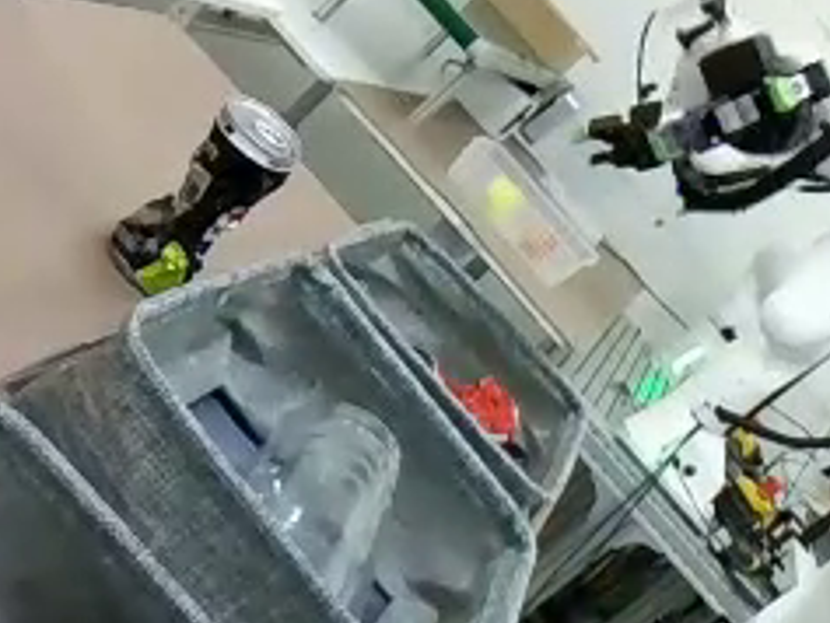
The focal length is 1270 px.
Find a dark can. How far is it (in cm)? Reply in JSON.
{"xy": [246, 155], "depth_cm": 70.3}
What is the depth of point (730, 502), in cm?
202.6
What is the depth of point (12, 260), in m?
0.67
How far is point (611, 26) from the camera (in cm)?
259.3
